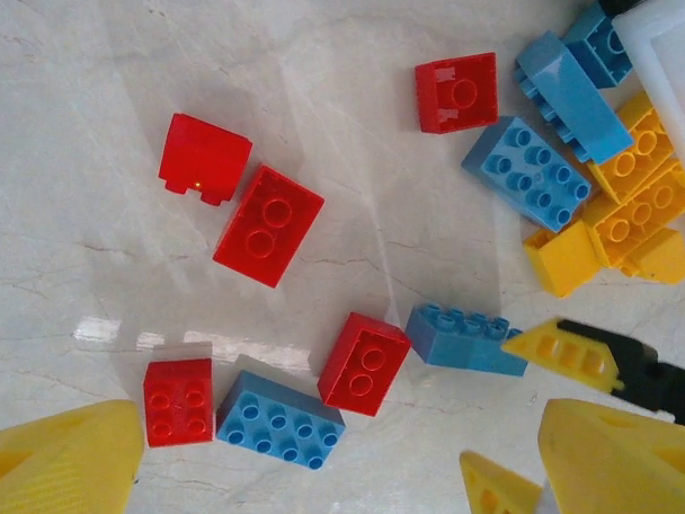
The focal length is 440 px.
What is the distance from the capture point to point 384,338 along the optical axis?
234 mm

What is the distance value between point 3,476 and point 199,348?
0.17m

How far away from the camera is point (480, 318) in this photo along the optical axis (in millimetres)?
257

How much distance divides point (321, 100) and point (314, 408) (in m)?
0.16

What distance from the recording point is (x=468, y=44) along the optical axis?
0.22 meters

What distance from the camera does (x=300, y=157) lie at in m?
0.21

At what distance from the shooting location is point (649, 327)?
1.017ft

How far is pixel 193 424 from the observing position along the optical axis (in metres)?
0.22

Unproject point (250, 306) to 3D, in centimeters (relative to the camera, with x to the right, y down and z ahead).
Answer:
(-4.8, 2.5, 23.0)

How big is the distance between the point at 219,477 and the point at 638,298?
293mm

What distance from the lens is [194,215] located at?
0.21m

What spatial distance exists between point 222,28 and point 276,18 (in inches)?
0.95

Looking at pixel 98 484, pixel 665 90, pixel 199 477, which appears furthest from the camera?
pixel 199 477

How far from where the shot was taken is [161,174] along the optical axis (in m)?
0.18

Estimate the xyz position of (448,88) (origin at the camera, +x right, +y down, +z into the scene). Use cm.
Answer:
(4.8, -7.7, 20.1)

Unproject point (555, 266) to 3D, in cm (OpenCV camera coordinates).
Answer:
(12.3, 0.6, 25.6)

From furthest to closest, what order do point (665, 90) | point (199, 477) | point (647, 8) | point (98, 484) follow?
1. point (199, 477)
2. point (665, 90)
3. point (647, 8)
4. point (98, 484)

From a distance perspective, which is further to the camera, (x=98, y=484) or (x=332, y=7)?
(x=332, y=7)

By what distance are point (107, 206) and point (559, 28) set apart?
24.1 centimetres

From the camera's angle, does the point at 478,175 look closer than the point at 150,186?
No

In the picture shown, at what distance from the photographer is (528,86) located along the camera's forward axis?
8.29 inches

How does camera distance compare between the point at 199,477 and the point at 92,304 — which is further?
the point at 199,477

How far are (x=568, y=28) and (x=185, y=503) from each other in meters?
0.34
